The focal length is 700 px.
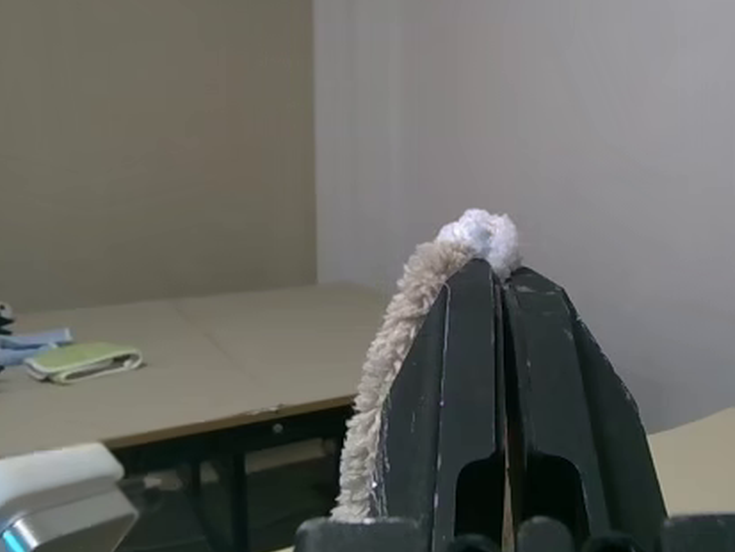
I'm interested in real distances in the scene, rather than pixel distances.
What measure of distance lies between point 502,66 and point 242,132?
87.1 cm

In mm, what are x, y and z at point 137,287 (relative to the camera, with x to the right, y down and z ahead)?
(-682, 32, 2152)

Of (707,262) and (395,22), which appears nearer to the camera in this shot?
(707,262)

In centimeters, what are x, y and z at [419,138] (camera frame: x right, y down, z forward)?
(17.5, -46.0, 230.2)

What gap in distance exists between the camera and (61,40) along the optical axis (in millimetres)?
1993

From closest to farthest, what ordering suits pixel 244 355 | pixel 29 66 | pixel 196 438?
1. pixel 196 438
2. pixel 244 355
3. pixel 29 66

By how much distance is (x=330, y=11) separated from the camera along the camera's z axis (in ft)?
7.789

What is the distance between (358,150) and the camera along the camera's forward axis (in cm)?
245.2

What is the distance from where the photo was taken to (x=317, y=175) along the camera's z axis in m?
2.403

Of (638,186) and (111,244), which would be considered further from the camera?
(111,244)

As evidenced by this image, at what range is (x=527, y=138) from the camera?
1.827 m

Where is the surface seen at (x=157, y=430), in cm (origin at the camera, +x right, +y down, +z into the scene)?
(-28.1, 20.7, 98.3)

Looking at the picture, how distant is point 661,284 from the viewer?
4.802 feet

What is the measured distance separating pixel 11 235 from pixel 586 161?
155.0 centimetres

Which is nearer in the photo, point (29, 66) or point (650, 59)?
point (650, 59)

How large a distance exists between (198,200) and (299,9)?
73.6 cm

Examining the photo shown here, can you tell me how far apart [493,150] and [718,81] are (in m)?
0.730

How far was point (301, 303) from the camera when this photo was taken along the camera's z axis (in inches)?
72.38

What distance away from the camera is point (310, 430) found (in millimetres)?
1091

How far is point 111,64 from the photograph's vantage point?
2.063m

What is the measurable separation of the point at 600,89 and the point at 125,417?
1.229m

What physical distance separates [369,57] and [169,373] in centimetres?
152.3

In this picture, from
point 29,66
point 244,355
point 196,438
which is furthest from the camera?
point 29,66
